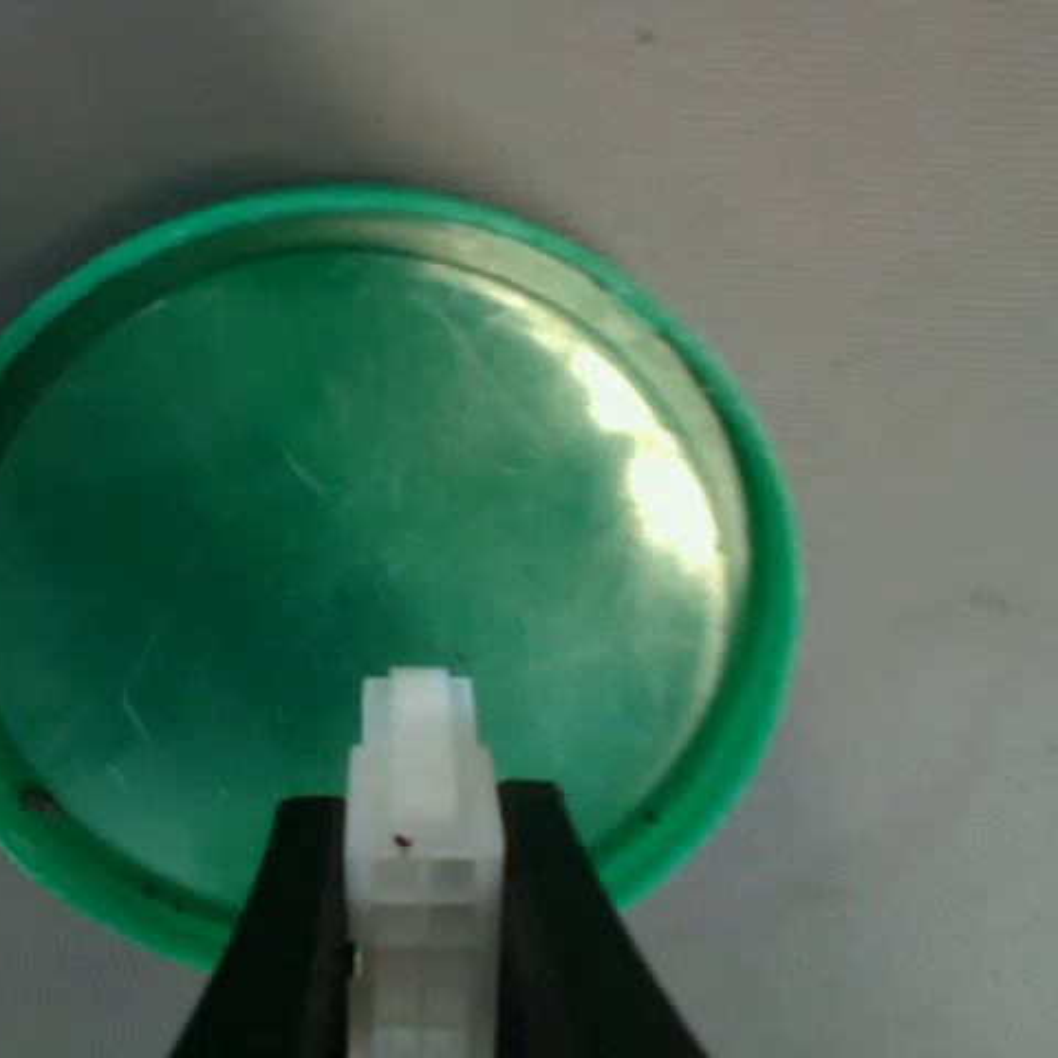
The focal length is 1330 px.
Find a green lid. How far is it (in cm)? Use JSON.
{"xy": [316, 439], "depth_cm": 12.6}
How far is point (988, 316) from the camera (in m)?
0.130
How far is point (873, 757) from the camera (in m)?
0.148
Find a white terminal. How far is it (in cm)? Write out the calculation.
Pixel: (424, 847)
Opposite edges: (344, 862), (501, 862)
Apparent size = 501 - 344 = 157 px
Actual size ≈ 1.1 cm
Depth = focal length × actual size / apparent size = 1330 × 1.1 / 157 = 9.3 cm
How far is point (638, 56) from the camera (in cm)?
11.8
